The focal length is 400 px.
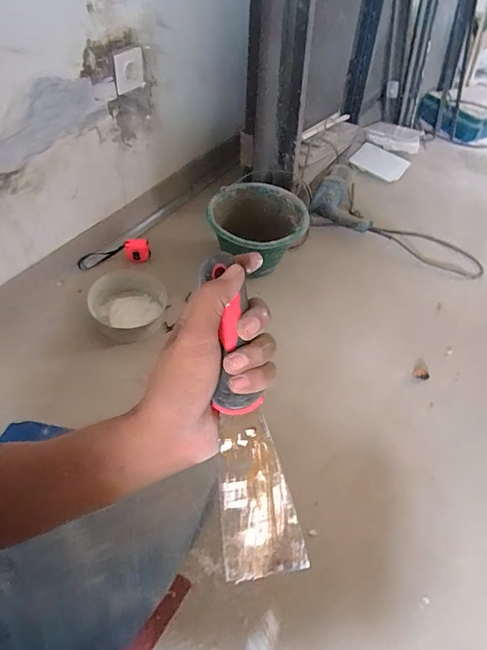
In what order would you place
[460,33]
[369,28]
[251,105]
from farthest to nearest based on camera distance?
[460,33] > [369,28] > [251,105]

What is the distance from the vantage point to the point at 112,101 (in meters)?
0.86

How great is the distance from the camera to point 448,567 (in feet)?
2.57

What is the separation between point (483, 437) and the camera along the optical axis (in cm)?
93.1

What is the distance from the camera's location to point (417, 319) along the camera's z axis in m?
1.11

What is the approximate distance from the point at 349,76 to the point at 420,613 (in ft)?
5.59

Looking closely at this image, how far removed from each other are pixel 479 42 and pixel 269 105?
1.74m

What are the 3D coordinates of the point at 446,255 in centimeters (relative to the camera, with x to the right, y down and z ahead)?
(63.4, -22.7, 127.7)

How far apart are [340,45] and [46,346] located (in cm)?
150.8

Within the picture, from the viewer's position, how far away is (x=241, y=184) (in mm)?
1107

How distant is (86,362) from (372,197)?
3.676 ft

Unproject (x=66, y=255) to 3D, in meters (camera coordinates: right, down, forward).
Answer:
(-0.475, -0.189, 1.017)

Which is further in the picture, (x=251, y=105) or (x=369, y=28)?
(x=369, y=28)

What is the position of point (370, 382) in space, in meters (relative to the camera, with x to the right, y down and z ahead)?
(0.297, 0.128, 0.988)

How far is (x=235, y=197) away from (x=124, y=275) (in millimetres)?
388

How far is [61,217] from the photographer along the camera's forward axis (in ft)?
3.03

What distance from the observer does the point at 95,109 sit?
846 millimetres

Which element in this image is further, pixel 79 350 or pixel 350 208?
pixel 350 208

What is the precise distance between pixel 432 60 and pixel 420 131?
1.052 ft

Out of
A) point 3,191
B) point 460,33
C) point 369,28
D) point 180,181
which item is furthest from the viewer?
point 460,33

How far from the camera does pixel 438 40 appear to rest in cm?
165.3

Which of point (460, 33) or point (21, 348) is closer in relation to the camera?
point (21, 348)

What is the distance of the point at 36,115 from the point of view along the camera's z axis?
28.63 inches
